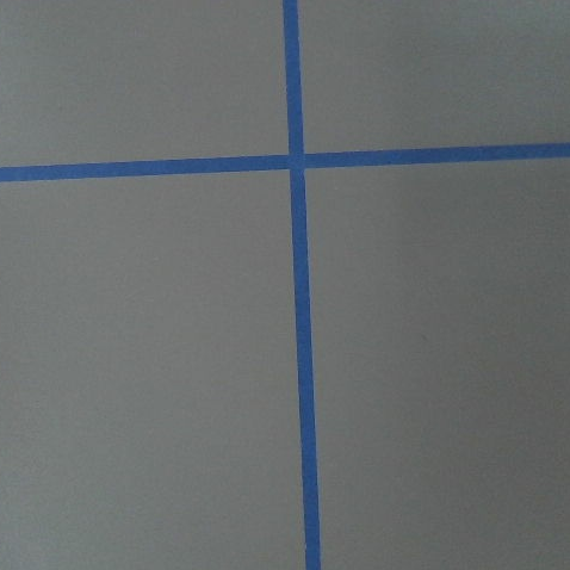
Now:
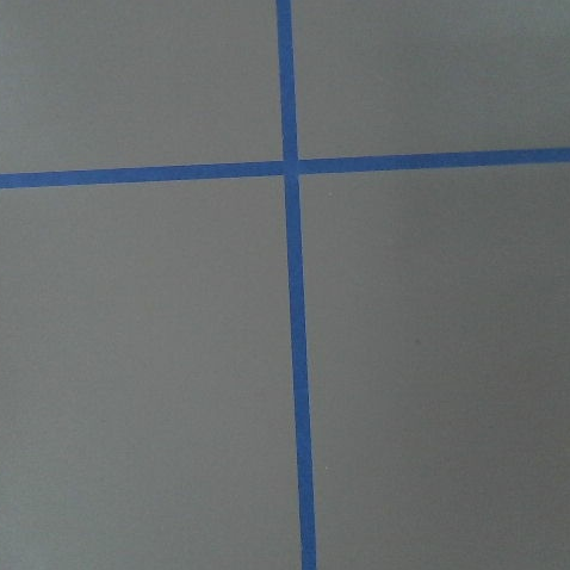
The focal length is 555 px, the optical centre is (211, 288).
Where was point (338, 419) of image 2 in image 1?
[342, 415]
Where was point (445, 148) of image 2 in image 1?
[452, 143]
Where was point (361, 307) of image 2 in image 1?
[367, 302]
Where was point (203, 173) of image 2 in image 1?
[207, 167]
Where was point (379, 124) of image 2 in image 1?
[386, 119]
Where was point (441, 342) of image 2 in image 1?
[447, 339]
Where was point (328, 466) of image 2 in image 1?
[332, 463]
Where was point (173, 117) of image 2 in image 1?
[178, 110]
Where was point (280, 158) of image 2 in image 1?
[286, 151]
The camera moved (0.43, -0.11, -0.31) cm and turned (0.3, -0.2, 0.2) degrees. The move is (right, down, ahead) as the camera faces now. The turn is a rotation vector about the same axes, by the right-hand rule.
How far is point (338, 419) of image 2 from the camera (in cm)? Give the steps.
Match in image 1: (342, 415)
Lens distortion: small
With the camera's turn undone = (342, 415) rotated by (-0.3, 0.2, -0.2) degrees = (345, 418)
Parallax in x = 345 - 338 = 7 px, too small to triangulate
Estimated depth ≈ 36.5 cm
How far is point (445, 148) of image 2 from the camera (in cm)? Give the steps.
Match in image 1: (452, 143)
Lens distortion: small
With the camera's turn undone = (452, 143) rotated by (-0.3, 0.2, -0.2) degrees = (453, 145)
Parallax in x = 453 - 445 = 8 px, too small to triangulate
Estimated depth ≈ 36.7 cm
